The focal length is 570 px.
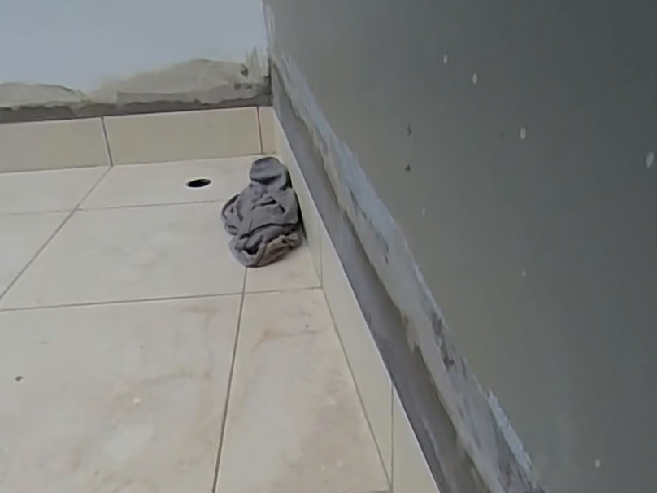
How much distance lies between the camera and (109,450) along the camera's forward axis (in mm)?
626

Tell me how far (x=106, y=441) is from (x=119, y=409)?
0.046 m

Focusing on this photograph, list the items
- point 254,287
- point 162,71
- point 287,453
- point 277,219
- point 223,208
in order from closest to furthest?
point 287,453, point 254,287, point 277,219, point 223,208, point 162,71

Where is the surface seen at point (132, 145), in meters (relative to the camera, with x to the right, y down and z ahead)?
(-0.501, -0.258, 1.464)

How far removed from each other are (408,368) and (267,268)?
547 millimetres

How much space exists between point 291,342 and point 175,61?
2.618ft

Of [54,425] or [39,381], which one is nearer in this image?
[54,425]

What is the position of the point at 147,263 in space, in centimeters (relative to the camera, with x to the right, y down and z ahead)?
(-31.7, 3.1, 100.7)

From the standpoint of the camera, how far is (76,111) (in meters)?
1.415

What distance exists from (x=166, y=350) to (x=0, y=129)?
981 mm

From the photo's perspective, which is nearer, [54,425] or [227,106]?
[54,425]

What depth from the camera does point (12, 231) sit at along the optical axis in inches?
46.08

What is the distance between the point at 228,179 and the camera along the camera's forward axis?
1.335m

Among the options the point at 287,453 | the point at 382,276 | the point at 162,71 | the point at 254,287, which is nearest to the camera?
the point at 382,276

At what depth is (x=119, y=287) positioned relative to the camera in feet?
3.066

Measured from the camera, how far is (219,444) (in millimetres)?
623

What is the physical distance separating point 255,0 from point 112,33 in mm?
276

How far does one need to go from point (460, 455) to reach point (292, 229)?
27.59 inches

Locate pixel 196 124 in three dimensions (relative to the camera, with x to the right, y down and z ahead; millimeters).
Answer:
(-334, -309, 1451)

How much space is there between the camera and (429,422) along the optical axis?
1.345 feet

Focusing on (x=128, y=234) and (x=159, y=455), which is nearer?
(x=159, y=455)

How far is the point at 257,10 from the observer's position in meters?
1.156

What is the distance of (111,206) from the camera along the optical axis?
4.146ft
